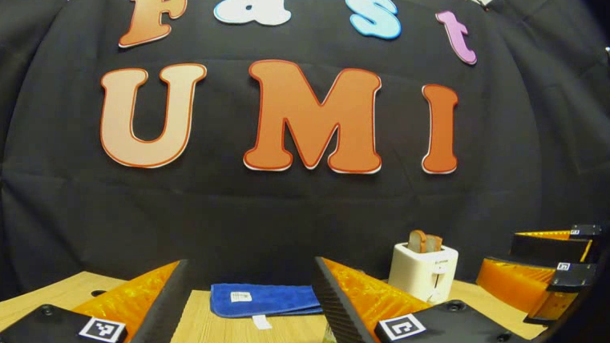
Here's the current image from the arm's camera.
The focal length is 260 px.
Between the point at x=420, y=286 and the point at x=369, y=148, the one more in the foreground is the point at x=420, y=286.
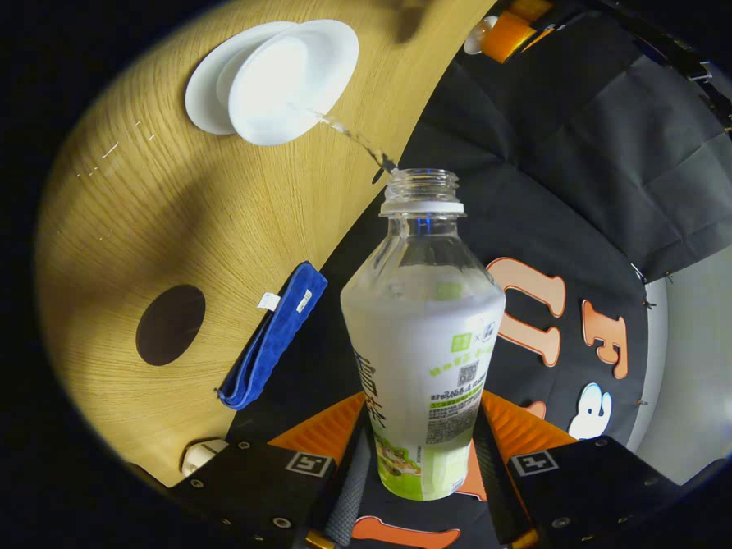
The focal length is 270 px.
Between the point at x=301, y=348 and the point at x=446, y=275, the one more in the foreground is the point at x=446, y=275.
